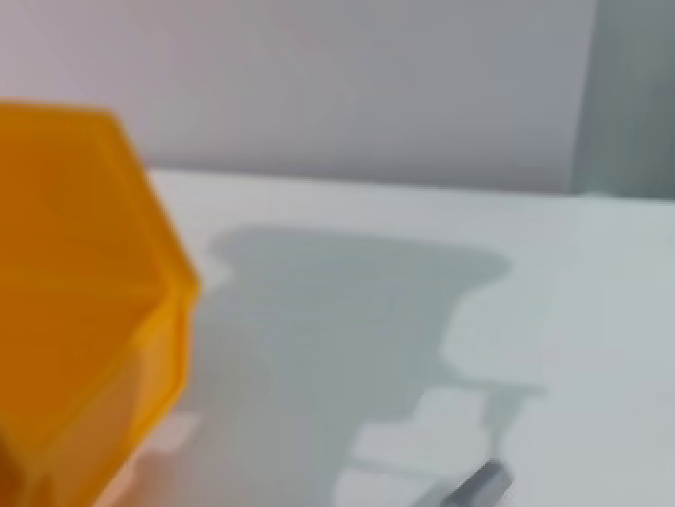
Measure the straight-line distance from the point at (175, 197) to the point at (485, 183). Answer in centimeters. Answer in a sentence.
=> I'd say 19.8 centimetres.
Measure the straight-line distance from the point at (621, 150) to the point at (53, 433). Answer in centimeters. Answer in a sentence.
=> I'd say 249.1 centimetres.
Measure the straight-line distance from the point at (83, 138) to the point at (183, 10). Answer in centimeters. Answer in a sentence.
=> I'd say 34.3 centimetres.
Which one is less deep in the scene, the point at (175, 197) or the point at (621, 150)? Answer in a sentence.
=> The point at (175, 197) is closest.
